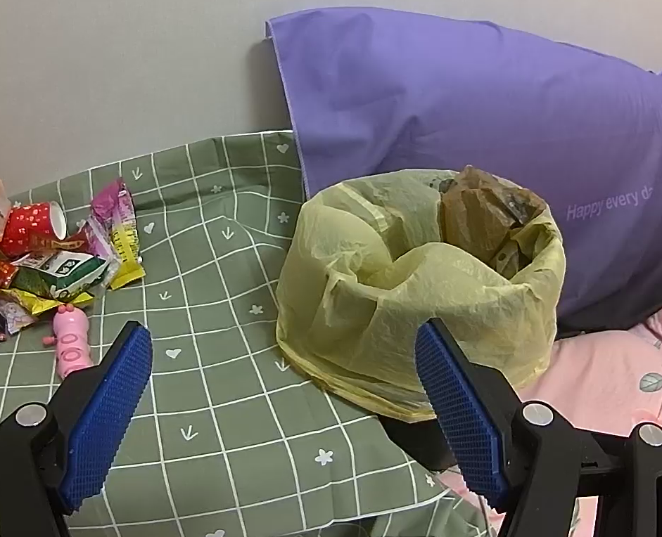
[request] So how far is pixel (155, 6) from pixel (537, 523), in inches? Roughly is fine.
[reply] approximately 23in
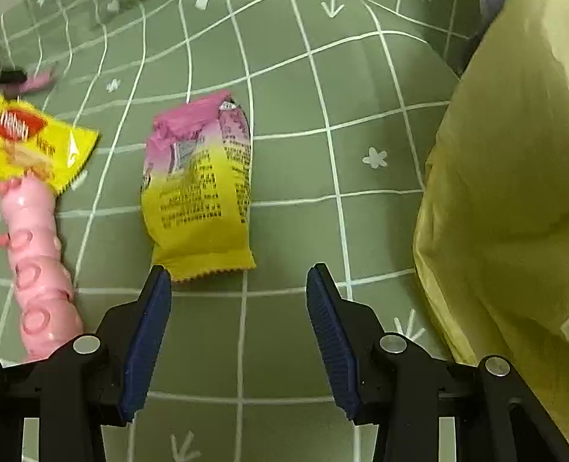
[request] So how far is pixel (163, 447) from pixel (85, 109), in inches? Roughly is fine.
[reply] approximately 10in
